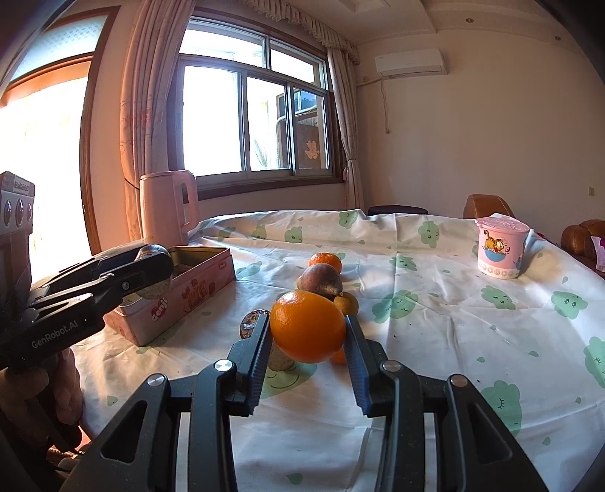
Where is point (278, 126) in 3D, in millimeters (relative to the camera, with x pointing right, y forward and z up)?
(-237, 1782, 1178)

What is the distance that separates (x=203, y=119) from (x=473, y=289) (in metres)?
1.681

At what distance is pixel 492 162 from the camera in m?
1.560

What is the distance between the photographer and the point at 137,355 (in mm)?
171

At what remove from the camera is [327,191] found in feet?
7.316

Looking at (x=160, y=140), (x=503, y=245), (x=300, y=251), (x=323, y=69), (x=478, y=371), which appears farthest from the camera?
(x=323, y=69)

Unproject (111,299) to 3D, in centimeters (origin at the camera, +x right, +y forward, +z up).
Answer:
(-10.8, 9.4, -2.1)

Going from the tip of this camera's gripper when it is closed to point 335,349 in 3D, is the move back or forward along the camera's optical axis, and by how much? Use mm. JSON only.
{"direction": "back", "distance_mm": 31}

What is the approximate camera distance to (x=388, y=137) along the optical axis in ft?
7.251

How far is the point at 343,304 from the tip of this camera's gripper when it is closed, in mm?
100

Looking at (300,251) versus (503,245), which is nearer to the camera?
(503,245)

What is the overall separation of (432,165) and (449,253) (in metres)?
2.175

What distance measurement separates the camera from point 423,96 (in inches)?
69.50

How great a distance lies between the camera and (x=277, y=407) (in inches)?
5.22

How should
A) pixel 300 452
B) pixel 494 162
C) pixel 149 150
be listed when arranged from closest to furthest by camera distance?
pixel 300 452, pixel 149 150, pixel 494 162

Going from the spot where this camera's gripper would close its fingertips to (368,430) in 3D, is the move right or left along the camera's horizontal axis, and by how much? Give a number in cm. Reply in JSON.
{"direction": "right", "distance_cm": 3.7}

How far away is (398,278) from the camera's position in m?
0.295

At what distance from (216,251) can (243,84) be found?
1687 mm

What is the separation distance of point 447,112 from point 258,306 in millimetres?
2600

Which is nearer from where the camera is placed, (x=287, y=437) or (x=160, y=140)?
(x=287, y=437)

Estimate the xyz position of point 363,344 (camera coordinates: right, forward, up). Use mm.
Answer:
(24, 90, -34)

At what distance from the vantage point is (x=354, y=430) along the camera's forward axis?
10.9 centimetres

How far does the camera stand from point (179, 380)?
7.0cm

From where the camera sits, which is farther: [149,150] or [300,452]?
[149,150]

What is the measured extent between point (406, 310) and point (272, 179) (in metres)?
1.716

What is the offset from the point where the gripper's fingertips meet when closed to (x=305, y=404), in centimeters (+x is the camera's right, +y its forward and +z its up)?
(-0.1, 0.5, -6.0)

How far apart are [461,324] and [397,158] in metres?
2.515
